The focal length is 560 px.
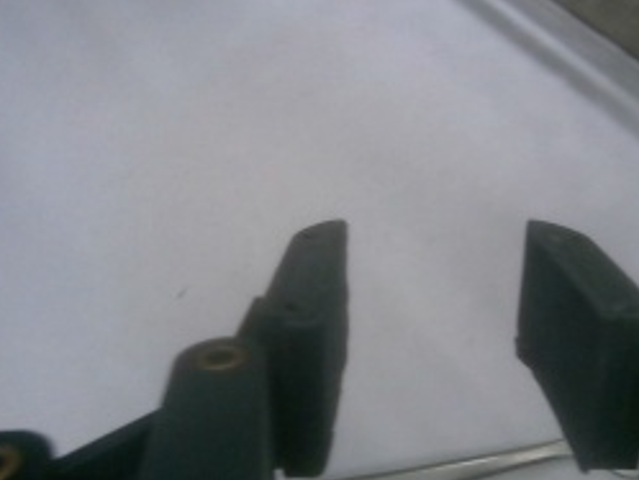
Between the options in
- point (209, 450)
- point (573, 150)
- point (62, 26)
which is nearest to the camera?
point (209, 450)

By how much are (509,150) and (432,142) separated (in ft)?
0.09

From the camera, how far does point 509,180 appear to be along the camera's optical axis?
185 mm

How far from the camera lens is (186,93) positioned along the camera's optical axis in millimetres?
234

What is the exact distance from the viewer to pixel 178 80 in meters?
0.24

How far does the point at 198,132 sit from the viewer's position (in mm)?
225

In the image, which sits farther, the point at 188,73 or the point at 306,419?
the point at 188,73

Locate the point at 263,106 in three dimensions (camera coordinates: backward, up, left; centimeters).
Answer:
(-22.2, 5.2, 2.1)

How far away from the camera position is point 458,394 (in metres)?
0.17

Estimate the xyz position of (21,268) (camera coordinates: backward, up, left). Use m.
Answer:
(-0.224, -0.010, 0.111)

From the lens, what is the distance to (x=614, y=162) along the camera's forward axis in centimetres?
17.7

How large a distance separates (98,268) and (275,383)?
0.16 meters

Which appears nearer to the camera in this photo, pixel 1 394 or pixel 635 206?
pixel 635 206

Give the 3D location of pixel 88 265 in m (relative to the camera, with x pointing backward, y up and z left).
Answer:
(-0.216, -0.009, 0.084)

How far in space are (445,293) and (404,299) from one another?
13 mm

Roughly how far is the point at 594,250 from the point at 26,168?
0.23m

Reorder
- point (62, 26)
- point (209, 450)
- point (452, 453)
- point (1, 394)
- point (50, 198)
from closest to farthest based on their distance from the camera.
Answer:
point (209, 450) → point (452, 453) → point (1, 394) → point (50, 198) → point (62, 26)

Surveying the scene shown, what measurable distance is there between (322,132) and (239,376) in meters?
0.15

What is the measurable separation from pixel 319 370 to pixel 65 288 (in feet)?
0.55

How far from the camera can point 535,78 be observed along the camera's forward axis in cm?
19.6

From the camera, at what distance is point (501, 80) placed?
0.20 meters

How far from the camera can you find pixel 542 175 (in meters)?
0.18

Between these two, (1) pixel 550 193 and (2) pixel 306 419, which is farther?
(1) pixel 550 193
